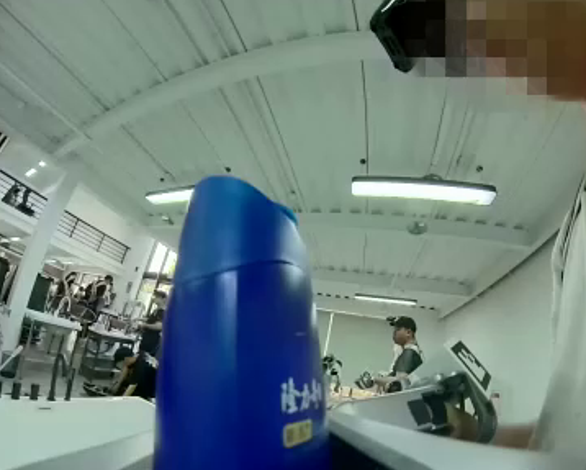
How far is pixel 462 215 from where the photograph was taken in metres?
2.61

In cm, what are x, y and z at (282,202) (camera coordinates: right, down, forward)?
(-13.2, -42.0, 319.9)

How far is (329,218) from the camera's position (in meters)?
3.13

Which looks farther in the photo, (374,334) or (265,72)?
(374,334)

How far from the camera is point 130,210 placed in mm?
3652

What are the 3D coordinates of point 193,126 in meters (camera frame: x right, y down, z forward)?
(-0.921, -1.076, 2.267)

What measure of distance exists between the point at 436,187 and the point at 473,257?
7.147ft

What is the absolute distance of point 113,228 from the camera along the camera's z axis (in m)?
4.55

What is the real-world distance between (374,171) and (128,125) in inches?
100.23

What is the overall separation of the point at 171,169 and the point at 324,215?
2015 millimetres

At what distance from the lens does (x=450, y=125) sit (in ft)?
5.78

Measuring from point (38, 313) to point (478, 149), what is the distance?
16.534ft

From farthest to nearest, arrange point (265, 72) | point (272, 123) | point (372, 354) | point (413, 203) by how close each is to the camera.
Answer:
point (372, 354) → point (413, 203) → point (272, 123) → point (265, 72)

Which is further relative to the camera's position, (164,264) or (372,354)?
(164,264)

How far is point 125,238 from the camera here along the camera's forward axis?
15.275 ft

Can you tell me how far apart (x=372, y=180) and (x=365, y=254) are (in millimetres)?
2212

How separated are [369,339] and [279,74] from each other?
13.754ft

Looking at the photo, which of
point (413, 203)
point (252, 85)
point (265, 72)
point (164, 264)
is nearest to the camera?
point (265, 72)

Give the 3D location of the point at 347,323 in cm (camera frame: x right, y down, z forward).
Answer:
(105.4, 161.8, 438.5)

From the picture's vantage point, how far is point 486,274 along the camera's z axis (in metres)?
3.59

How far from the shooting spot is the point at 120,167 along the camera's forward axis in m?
2.96

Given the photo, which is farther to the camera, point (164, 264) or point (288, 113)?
point (164, 264)

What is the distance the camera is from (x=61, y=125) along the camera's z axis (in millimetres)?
2199
